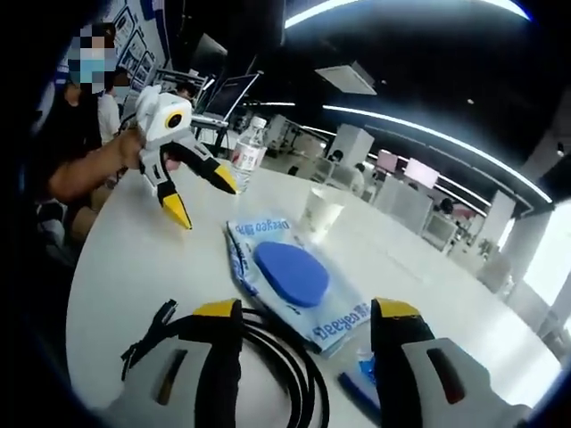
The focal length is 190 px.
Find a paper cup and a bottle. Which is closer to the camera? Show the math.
Paper cup: at (324, 205), depth ≈ 31.6 cm
Bottle: at (248, 152), depth ≈ 36.5 cm
Compare the depths: 31.6 < 36.5
Closer to the camera: paper cup
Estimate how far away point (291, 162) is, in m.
4.962
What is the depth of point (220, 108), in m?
0.666
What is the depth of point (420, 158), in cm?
439.6
